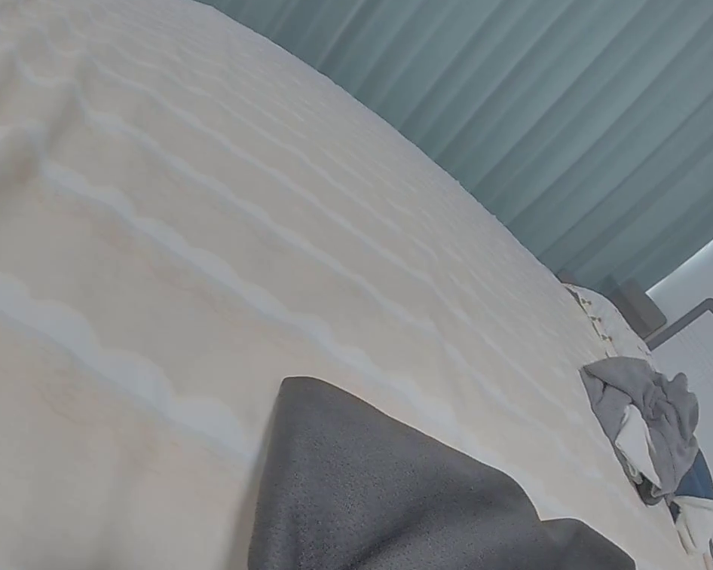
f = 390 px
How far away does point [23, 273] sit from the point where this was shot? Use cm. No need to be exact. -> Somewhere near 11 cm.
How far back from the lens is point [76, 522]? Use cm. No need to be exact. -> 7 cm or so.
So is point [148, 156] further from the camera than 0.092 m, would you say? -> yes
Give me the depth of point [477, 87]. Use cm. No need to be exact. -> Approximately 144 cm.
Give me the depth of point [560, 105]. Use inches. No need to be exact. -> 56 in from the camera.
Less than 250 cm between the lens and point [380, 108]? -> yes
